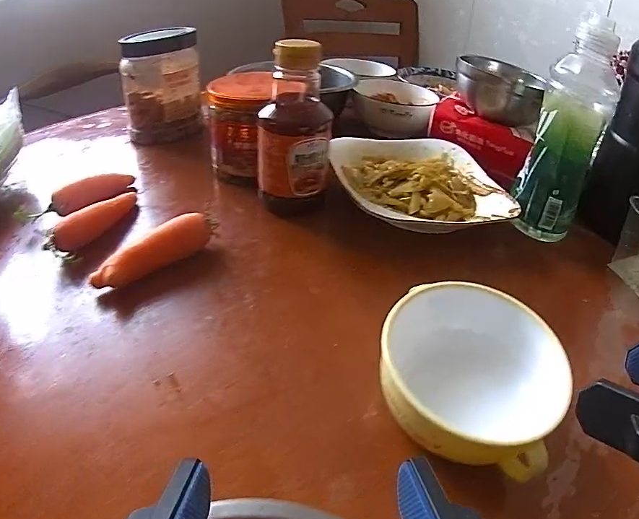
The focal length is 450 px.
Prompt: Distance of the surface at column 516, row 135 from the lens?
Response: approximately 44.0 centimetres

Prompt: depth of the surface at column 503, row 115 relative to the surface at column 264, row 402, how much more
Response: approximately 19.7 centimetres

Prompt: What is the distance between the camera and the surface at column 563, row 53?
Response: approximately 81.2 centimetres

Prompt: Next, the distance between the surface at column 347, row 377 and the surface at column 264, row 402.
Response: approximately 5.4 centimetres

